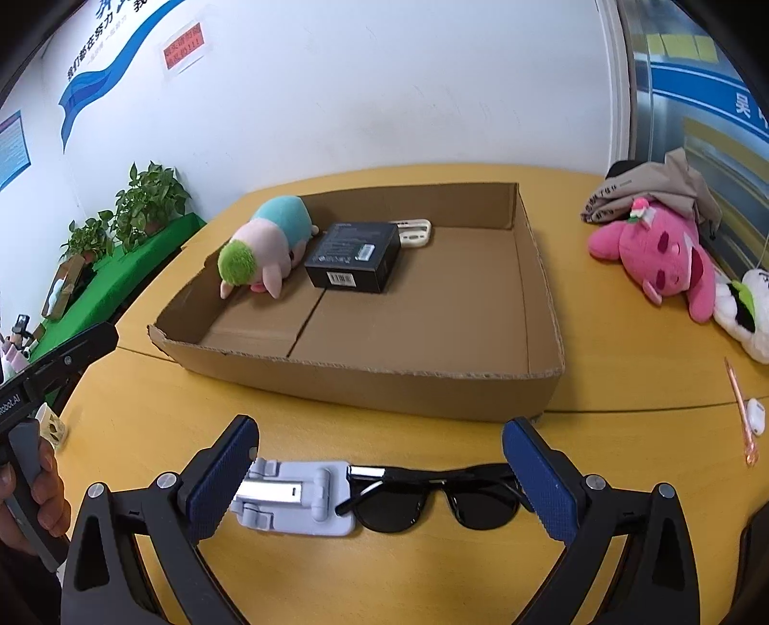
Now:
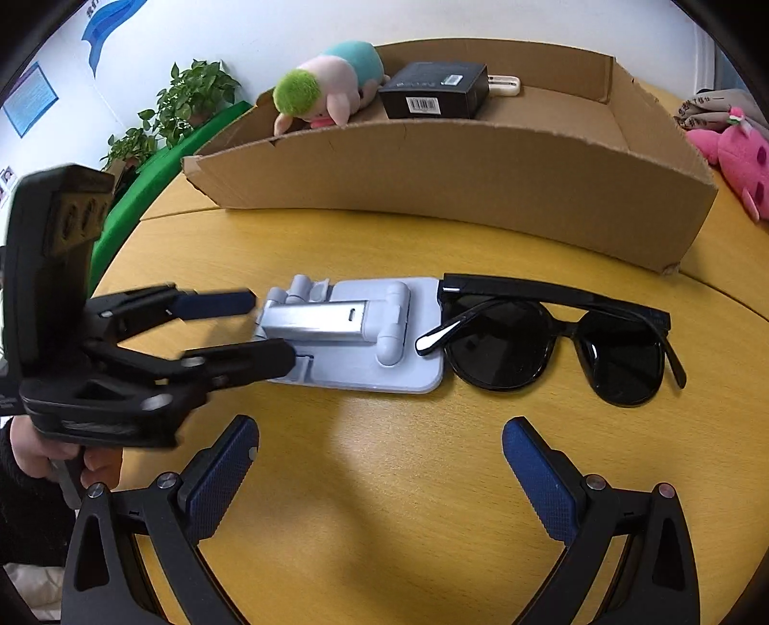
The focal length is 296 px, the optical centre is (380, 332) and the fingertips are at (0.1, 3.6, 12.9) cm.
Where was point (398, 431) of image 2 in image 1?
[330, 557]
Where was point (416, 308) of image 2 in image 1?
[334, 485]
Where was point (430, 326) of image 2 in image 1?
[344, 498]
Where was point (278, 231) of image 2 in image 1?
[231, 404]
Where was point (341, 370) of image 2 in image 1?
[291, 523]
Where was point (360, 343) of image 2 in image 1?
[301, 507]
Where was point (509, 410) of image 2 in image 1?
[401, 541]
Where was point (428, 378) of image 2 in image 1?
[345, 527]
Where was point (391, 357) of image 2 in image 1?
[321, 518]
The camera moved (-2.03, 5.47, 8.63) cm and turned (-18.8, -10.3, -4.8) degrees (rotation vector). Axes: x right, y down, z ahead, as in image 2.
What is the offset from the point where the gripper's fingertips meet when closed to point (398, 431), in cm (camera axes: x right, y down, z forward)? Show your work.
Same point in image 1: (330, 557)
Lens distortion: too large to triangulate
Depth ≈ 13.4 cm
Right of the camera ≈ 0.9 cm
Down from the camera ≈ 4.7 cm
Offset = (right, down, depth) − fingertips = (0.9, 4.7, 13.4) − (0.1, 3.6, 12.9) = (0.8, 1.1, 0.5) cm
Between the fingers? maybe
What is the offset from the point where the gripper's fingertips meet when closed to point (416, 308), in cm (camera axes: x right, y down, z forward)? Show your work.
Same point in image 1: (334, 485)
Lens distortion: too large to triangulate
Depth ≈ 14.3 cm
Right of the camera = (x − centre x) × depth ÷ focal length = (416 − 380) × 14.3 ÷ 296 = 1.7 cm
Down from the camera = (y − centre y) × depth ÷ focal length = (308 − 332) × 14.3 ÷ 296 = -1.2 cm
Offset = (right, down, depth) − fingertips = (1.7, -1.2, 14.3) − (0.1, 3.6, 12.9) = (1.6, -4.8, 1.4) cm
Between the fingers? no
